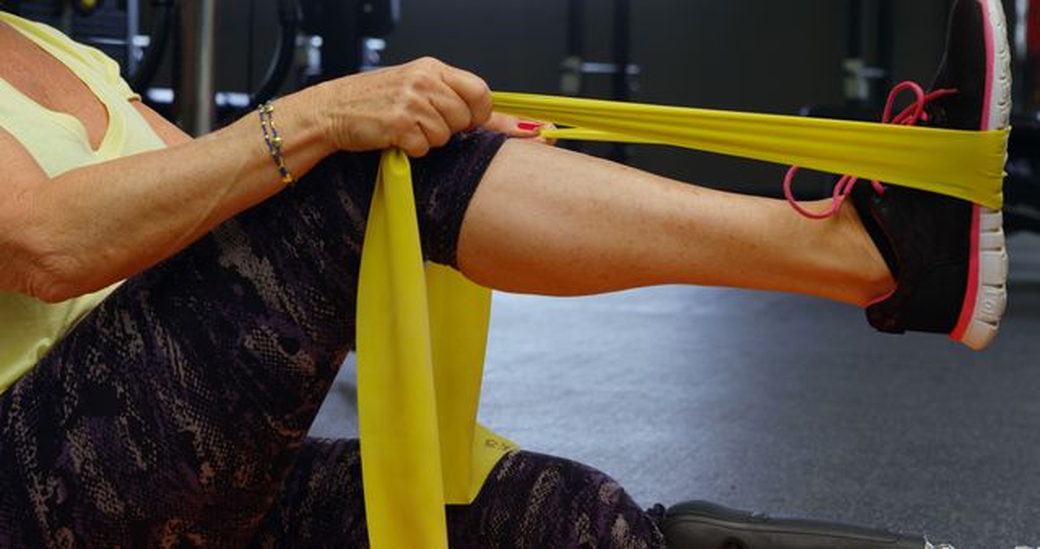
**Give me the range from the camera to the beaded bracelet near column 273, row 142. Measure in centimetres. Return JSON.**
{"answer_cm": 158.5}

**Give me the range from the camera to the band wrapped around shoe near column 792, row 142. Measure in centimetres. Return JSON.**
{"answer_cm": 166.4}

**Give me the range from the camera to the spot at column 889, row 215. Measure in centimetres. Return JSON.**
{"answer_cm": 162.1}

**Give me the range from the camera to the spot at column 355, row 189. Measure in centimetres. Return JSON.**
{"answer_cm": 161.9}

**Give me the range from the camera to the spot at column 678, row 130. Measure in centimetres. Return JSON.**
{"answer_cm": 169.0}

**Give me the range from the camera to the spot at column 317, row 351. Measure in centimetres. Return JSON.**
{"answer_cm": 164.2}

